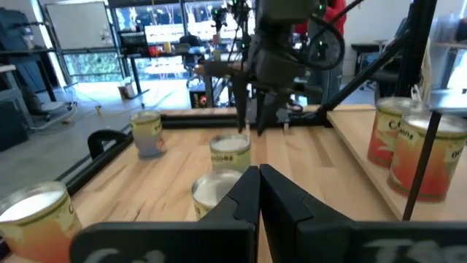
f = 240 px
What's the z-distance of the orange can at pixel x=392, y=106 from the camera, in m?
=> 0.349 metres
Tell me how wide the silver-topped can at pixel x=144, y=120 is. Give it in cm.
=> 5.8 centimetres
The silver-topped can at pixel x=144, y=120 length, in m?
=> 0.104 metres
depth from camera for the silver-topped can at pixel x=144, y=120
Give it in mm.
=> 505 millimetres
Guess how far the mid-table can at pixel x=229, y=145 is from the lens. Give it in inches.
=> 14.5 inches
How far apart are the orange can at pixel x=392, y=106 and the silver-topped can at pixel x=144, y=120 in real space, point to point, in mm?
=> 457 millimetres
